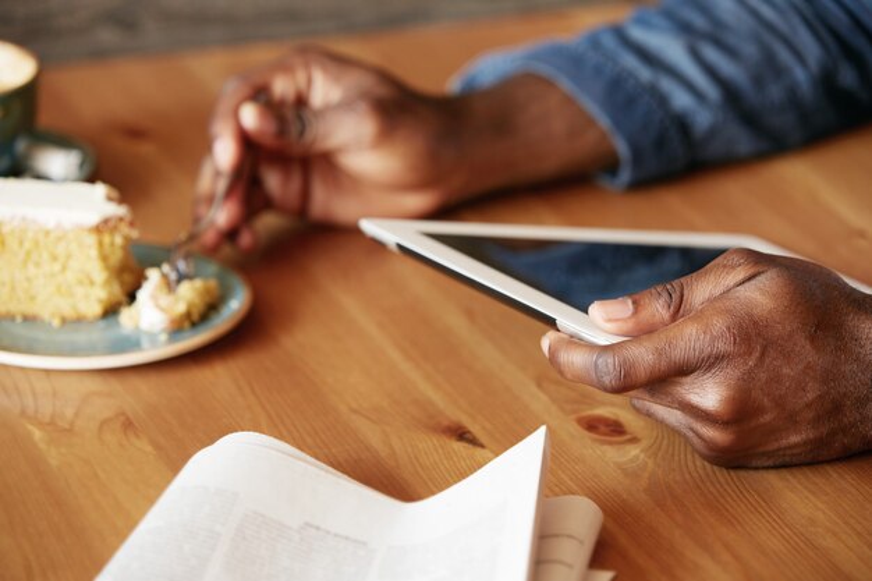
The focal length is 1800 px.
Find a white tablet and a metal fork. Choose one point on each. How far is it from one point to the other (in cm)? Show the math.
White tablet: at (560, 261), depth ≈ 78.0 cm
Metal fork: at (199, 226), depth ≈ 84.8 cm
Difference across the image ≈ 16.6 cm
Depth difference = 84.8 - 78.0 = 6.8 cm
Total distance = √(difference across the image² + depth difference²) = √(16.6² + 6.8²) = 17.9 cm
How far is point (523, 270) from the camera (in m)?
0.757
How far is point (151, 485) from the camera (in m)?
0.695
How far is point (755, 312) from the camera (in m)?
0.697
